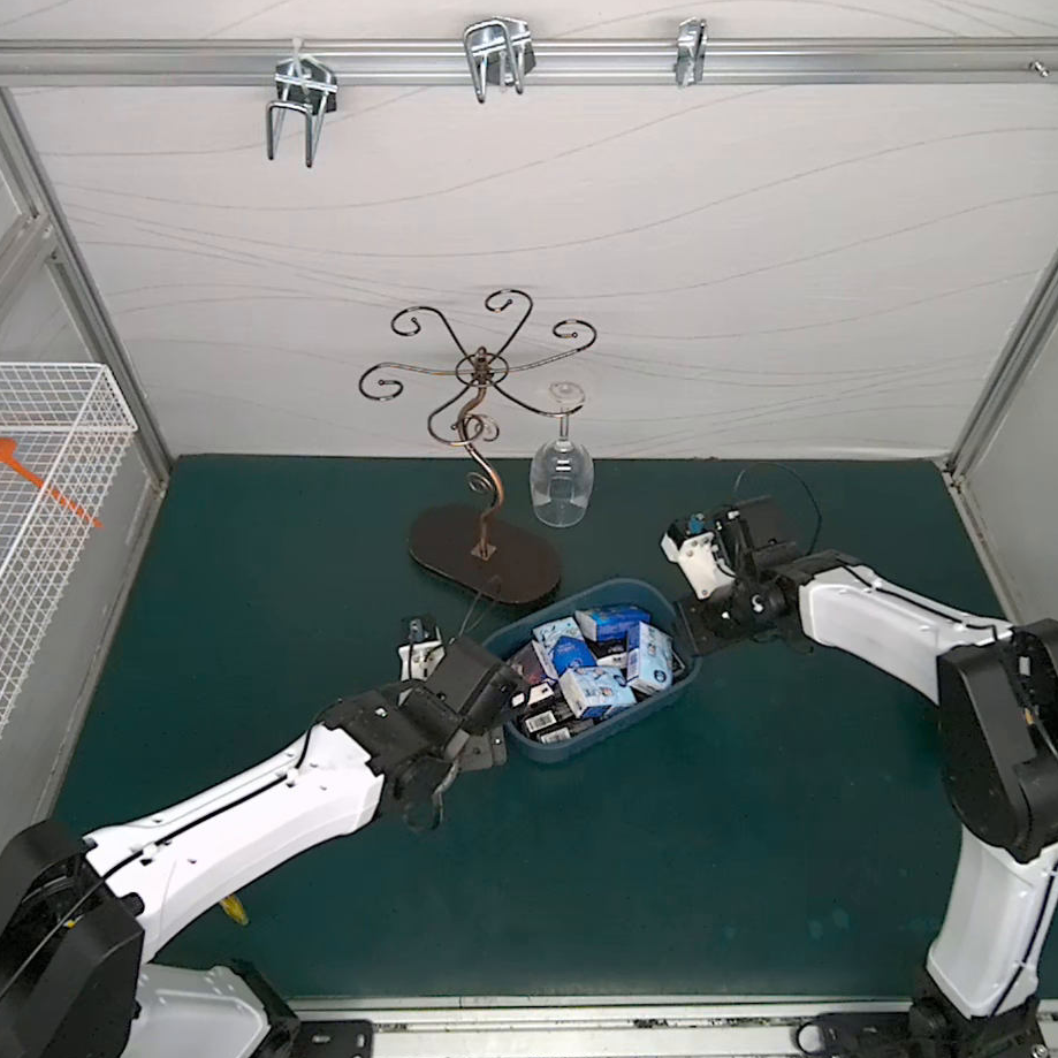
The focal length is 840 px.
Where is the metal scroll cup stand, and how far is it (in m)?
(487, 549), 1.111 m
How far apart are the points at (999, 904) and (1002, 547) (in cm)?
76.3
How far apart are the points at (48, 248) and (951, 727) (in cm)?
101.6
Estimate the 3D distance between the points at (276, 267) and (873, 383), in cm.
80.6
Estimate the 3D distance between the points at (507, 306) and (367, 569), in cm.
42.3
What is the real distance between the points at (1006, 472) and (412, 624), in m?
0.917
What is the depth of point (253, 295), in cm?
103.5
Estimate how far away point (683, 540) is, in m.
0.912
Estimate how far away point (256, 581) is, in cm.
111.8
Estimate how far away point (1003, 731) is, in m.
0.522
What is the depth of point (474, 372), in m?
0.885
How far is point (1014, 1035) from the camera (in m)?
0.672
